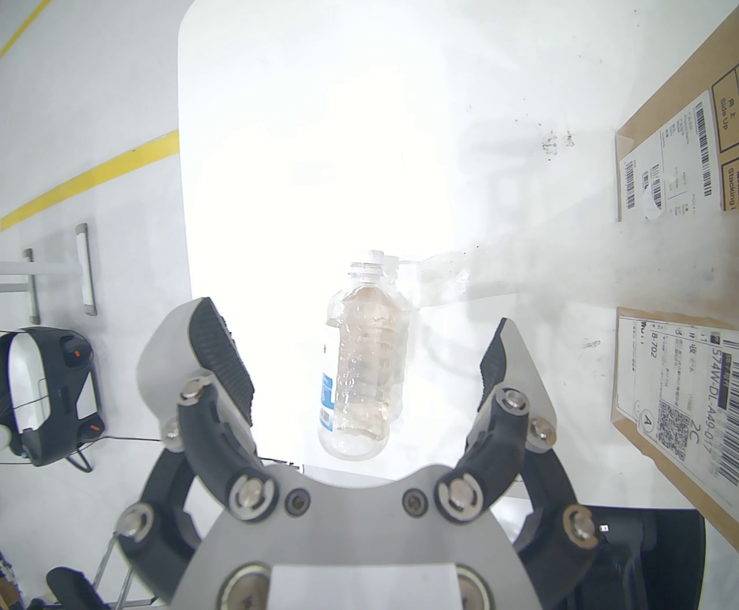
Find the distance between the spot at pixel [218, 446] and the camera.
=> 0.069 m.
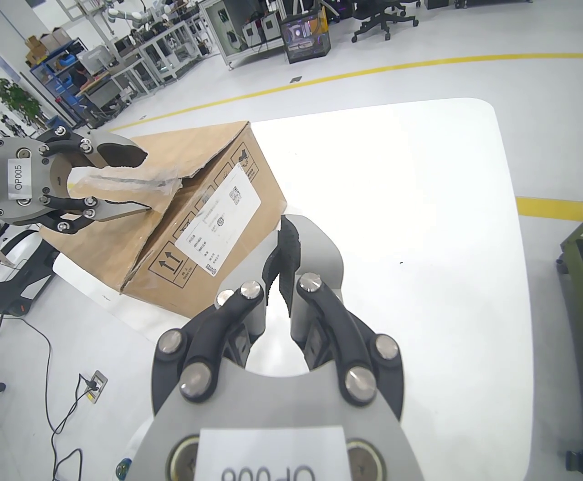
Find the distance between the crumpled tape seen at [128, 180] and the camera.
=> 0.290 m.
